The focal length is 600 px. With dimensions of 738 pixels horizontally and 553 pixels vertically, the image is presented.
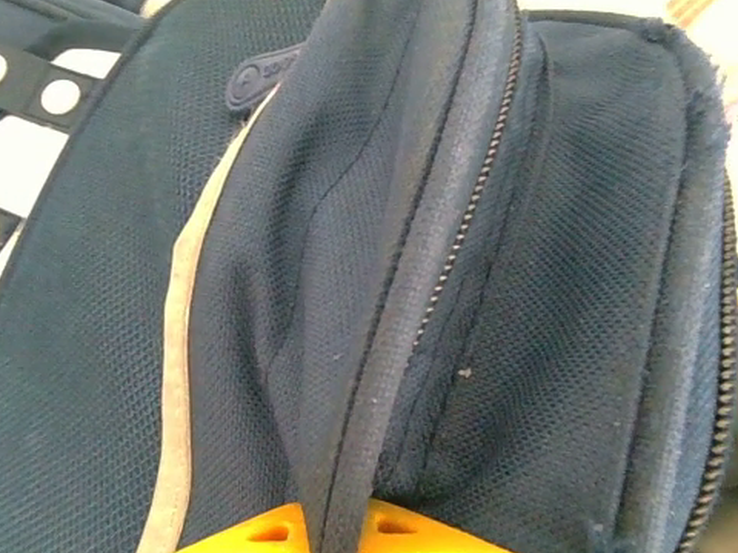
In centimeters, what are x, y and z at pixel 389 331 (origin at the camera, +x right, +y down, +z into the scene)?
(0.2, 0.6, 7.0)

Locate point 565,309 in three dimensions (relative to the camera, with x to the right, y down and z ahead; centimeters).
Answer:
(2.9, 0.5, 9.2)

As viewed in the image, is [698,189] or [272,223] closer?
[698,189]

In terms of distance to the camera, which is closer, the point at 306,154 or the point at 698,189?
the point at 698,189

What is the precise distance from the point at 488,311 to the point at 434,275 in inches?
0.99

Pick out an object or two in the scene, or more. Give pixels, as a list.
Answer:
- student bag [71, 404]

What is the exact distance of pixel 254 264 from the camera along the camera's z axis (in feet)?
0.356

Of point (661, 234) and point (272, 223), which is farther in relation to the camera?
point (272, 223)

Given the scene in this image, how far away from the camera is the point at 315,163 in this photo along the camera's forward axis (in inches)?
4.17

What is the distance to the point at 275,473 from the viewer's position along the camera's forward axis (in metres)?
0.101

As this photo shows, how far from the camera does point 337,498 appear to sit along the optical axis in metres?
0.069

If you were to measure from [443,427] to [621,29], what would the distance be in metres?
0.070

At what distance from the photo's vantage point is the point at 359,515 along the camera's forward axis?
6.9 centimetres

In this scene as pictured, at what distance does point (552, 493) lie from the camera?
83 mm

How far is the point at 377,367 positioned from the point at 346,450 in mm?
10

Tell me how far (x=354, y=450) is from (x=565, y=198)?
2.10 inches

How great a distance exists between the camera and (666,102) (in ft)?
0.305

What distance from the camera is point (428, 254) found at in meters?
0.071
